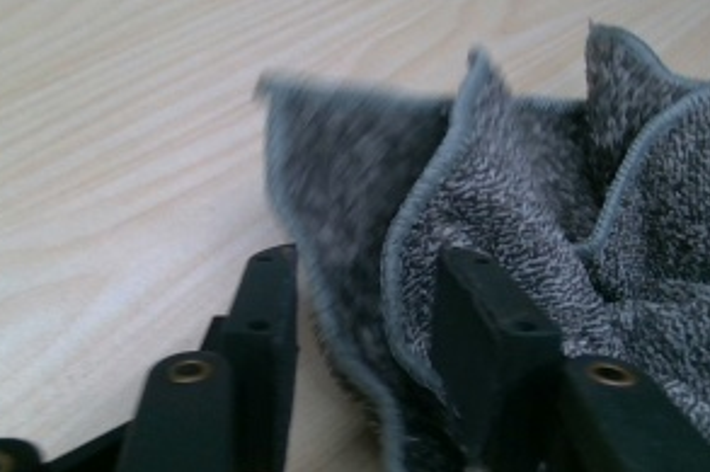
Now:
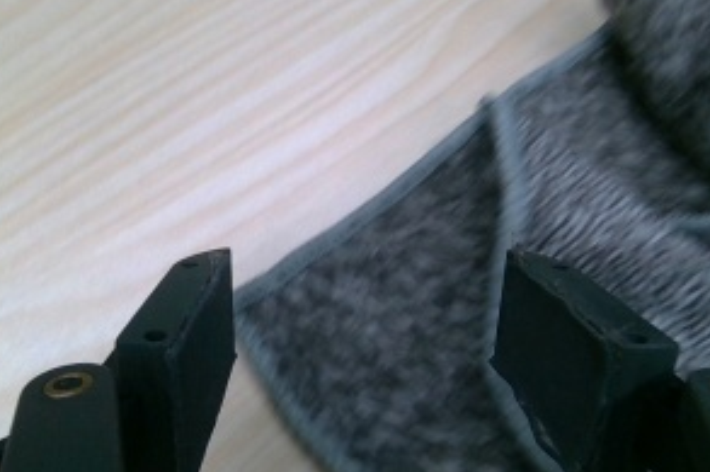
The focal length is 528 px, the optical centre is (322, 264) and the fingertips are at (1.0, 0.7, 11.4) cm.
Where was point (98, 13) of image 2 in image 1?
[75, 20]
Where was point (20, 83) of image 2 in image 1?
out of view
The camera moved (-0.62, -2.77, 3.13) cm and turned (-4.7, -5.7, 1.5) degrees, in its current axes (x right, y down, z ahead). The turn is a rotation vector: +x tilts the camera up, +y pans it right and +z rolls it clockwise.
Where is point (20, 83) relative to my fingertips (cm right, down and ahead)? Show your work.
In image 1: out of view, so can't triangulate
Depth ≈ 16.5 cm
Right of the camera = (x - centre x) × depth / focal length = (20 - 322) × 16.5 / 528 = -9.4 cm
Down from the camera = (y - centre y) × depth / focal length = (83 - 264) × 16.5 / 528 = -5.7 cm
From the fingertips = (right, down, depth) - fingertips = (-9.4, -5.7, 16.5) - (1.0, 0.7, 11.4) = (-10.4, -6.4, 5.1) cm
Would the fingertips close on that exact spot? no
